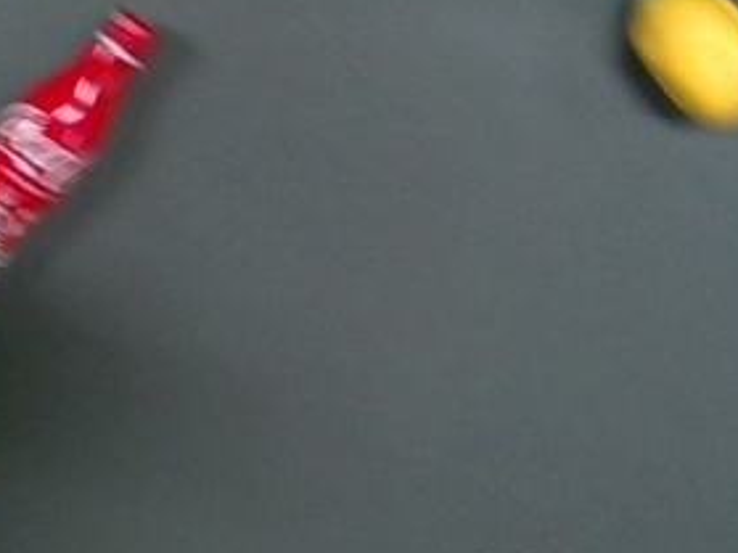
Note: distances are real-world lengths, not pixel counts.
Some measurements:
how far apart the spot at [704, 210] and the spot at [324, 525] Approximately 11.7 in.
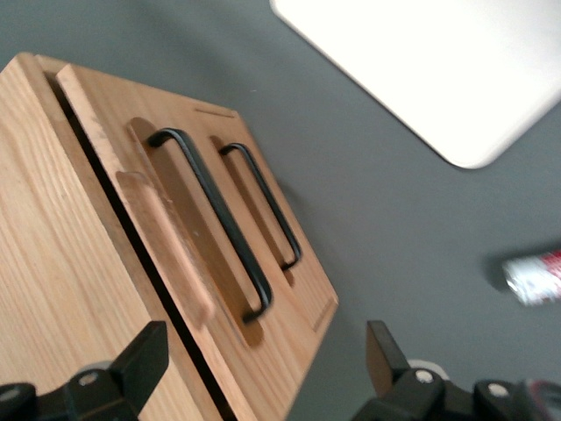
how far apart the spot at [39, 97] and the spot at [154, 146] Approximately 3.1 in.
